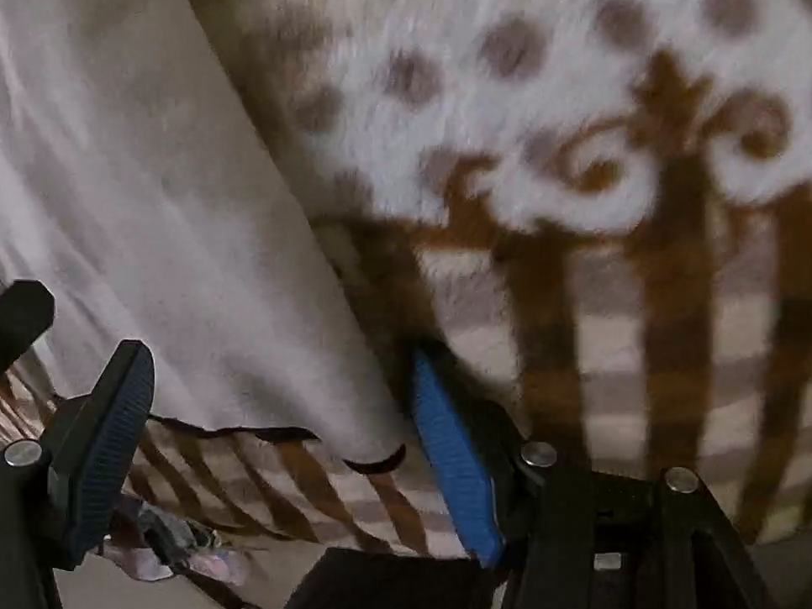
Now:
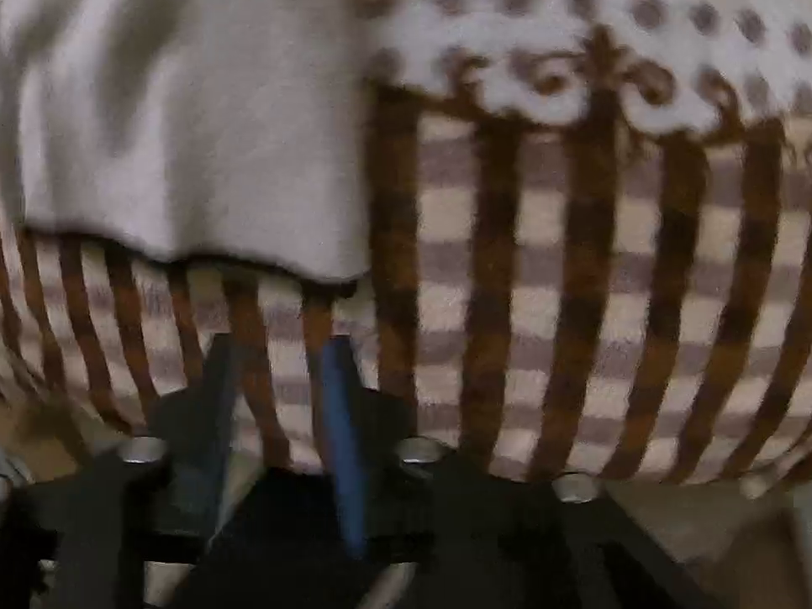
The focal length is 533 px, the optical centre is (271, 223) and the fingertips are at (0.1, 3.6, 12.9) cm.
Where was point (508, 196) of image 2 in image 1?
[559, 325]
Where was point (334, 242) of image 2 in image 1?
[358, 426]
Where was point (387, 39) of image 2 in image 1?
[341, 157]
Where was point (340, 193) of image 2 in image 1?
[340, 381]
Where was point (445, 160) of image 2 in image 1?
[467, 298]
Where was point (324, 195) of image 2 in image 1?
[326, 383]
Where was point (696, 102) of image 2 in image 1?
out of view
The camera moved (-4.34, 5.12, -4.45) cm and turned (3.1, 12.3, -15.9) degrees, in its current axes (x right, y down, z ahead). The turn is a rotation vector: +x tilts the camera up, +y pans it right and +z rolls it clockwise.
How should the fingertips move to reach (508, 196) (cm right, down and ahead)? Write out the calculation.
In image 1: (559, 325)
Lens distortion: too large to triangulate
Depth: about 15.8 cm
Right of the camera: about 7.6 cm
Down from the camera: about -0.9 cm
Offset = (right, down, depth) - fingertips = (7.6, -0.9, 15.8) - (0.1, 3.6, 12.9) = (7.5, -4.5, 2.9) cm
Between the fingers? no
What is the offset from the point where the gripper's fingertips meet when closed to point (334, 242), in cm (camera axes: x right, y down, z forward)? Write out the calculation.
In image 1: (358, 426)
Lens distortion: small
With the camera's turn undone = (358, 426) rotated by (-3.1, -12.3, 15.9) degrees = (181, 460)
Parallax in y = 460 - 242 = 218 px
Pixels from centre = 460 - 223 = 237 px
Depth = (focal length * move down - pixels from centre * move ahead) / parallax = (533 * 5.12 - 237 * (-4.45)) / 218 = (2728.96 - (-1054.65)) / 218 = 3783.61 / 218 = 17.4 cm
Right of the camera = (x - centre x) * depth / focal length = (334 - 271) * 17.4 / 533 = 2.1 cm
Down from the camera = (y - centre y) * depth / focal length = (242 - 223) * 17.4 / 533 = 0.6 cm
Offset = (right, down, depth) - fingertips = (2.1, 0.6, 17.4) - (0.1, 3.6, 12.9) = (2.0, -3.0, 4.5) cm
Between the fingers? no
